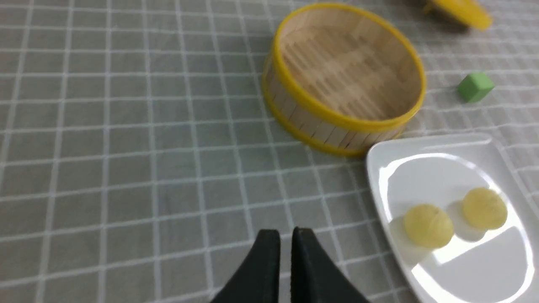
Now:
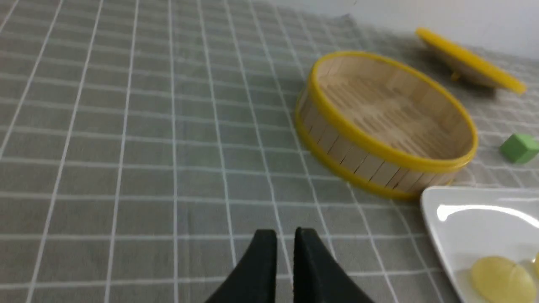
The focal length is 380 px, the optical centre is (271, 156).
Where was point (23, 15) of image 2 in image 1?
out of view
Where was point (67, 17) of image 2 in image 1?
out of view
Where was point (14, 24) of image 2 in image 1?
out of view
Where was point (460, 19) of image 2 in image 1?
out of view
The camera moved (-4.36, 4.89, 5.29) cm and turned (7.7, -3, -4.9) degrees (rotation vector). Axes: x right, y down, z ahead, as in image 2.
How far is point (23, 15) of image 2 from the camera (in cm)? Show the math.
Match in image 1: out of view, so can't triangulate
Depth by eye ≈ 48.3 cm
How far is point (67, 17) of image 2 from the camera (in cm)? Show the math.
Match in image 1: out of view, so can't triangulate
Depth by eye ≈ 50.7 cm
